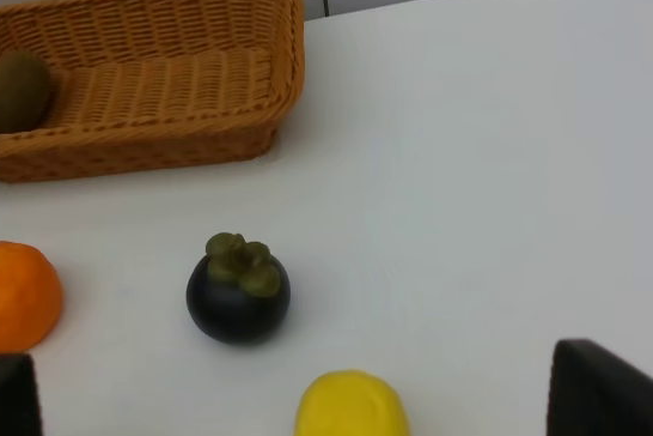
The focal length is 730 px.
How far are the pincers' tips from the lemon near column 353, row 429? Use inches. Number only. 9.1
